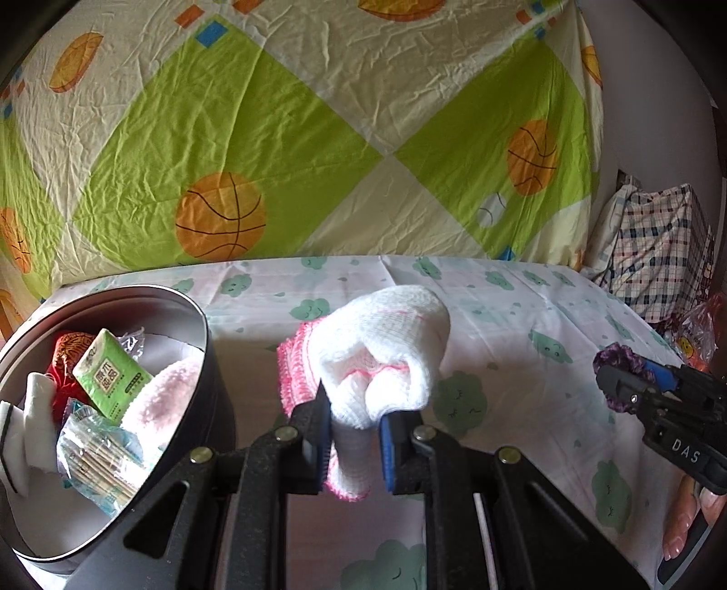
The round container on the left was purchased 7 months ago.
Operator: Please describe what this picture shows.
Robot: A black gripper holds a white and pink cloth above a table with a patterned covering, with a round container of assorted items on the left, another gripper on the right and a colourful patterned fabric hanging behind.
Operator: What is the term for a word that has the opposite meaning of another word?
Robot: Such a word is called an antonym.
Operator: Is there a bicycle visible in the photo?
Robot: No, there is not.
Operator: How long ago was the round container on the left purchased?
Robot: 7 months ago.
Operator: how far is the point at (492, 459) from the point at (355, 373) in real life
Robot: roughly 57 mm
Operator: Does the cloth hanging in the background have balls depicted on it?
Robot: Yes, it does.
